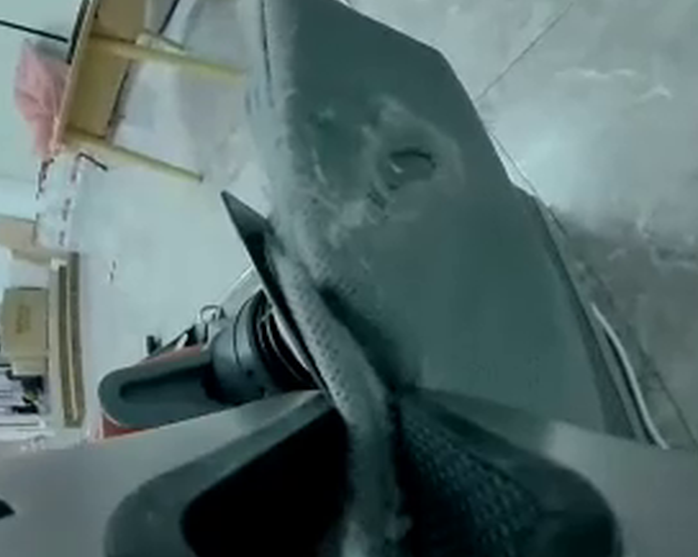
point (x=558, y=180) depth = 41 centimetres
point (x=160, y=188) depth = 154 centimetres
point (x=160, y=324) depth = 147 centimetres
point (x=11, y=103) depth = 258 centimetres
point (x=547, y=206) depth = 42 centimetres
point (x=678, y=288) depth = 32 centimetres
